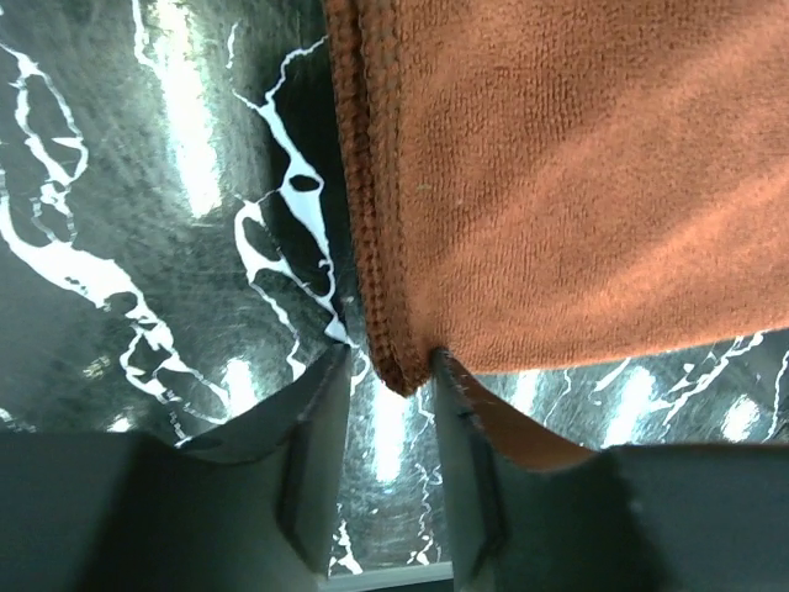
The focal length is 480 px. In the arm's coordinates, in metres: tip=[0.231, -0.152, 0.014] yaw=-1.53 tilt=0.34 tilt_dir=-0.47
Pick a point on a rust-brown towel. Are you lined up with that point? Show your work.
Rust-brown towel: at (568, 165)
Where the gripper would land: (390, 362)
Error right in the image ≈ 0.050 m
Error up in the image ≈ 0.058 m
Image right, in the arm's axes = (cos(yaw), sin(yaw)) = (cos(-1.53), sin(-1.53)) = (0.041, -0.999)
Image up, in the arm's axes = (-sin(yaw), cos(yaw)) = (0.999, 0.041)
Move = error right * image right + error up * image up = 0.050 * (0.041, -0.999) + 0.058 * (0.999, 0.041) = (0.060, -0.048) m
Goal = tip + move = (0.231, -0.152) + (0.060, -0.048) = (0.291, -0.200) m
Distance to move = sqrt(0.060^2 + (-0.048)^2) = 0.077 m
Lined up (within 0.02 m)? 0.077 >= 0.02, so no
